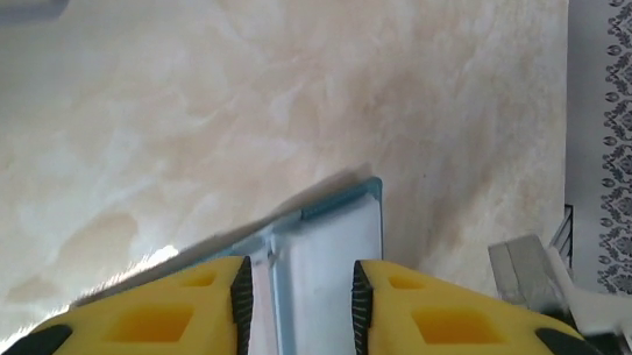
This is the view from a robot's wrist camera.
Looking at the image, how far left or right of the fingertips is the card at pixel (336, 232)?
1.6 centimetres right.
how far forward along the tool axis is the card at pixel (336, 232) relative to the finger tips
Approximately 10.0 centimetres.
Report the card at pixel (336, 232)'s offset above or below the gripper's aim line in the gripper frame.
7.3 centimetres down.
